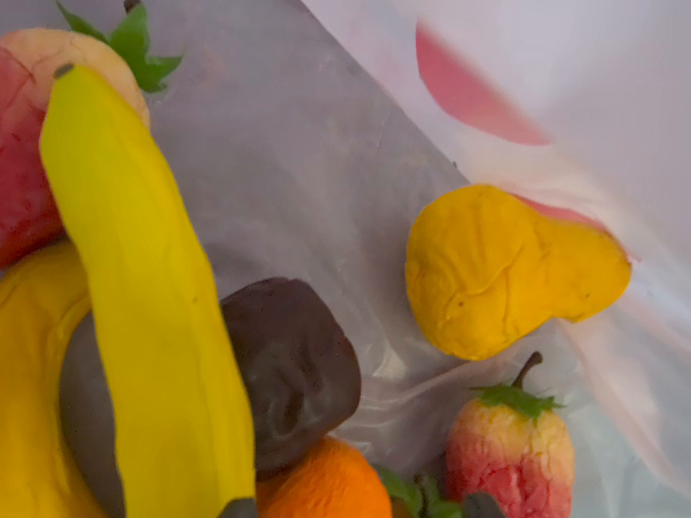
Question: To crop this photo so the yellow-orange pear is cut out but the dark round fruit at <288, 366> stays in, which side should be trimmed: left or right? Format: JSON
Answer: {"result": "right"}

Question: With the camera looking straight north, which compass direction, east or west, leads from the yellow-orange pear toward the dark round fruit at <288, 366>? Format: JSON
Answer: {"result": "west"}

